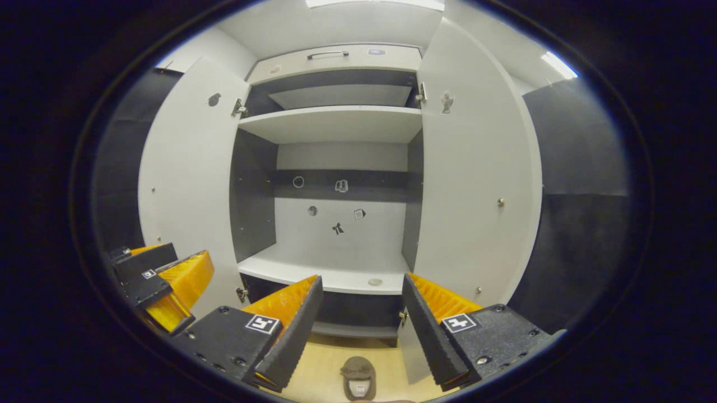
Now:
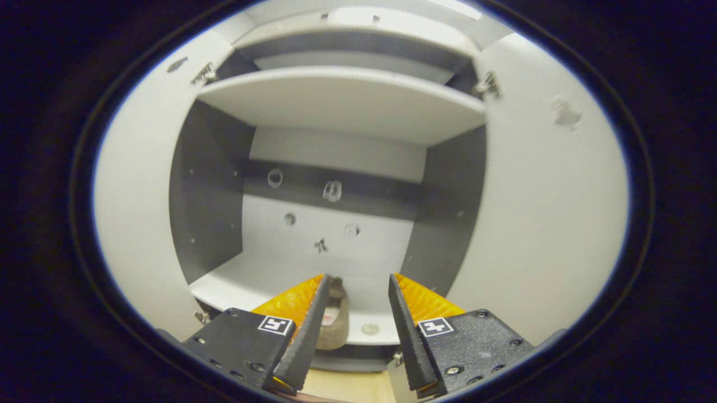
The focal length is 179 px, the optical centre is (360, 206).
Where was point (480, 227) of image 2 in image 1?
[426, 185]
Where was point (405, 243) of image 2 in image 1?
[402, 220]
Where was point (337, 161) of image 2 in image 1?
[342, 164]
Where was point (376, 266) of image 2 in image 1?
[381, 239]
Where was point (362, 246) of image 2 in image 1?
[368, 226]
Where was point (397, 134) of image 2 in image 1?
[381, 139]
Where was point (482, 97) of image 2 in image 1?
[419, 105]
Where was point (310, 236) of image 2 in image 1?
[328, 222]
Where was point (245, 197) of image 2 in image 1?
[276, 199]
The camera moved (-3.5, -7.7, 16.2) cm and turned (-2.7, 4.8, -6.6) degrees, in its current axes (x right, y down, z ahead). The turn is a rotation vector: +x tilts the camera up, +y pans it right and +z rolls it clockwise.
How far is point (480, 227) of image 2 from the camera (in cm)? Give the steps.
Same point in image 1: (426, 185)
Lens distortion: too large to triangulate
Depth by eye: about 17.5 cm
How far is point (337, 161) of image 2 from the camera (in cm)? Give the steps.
Same point in image 1: (342, 164)
Lens distortion: too large to triangulate
Depth by eye: about 46.0 cm
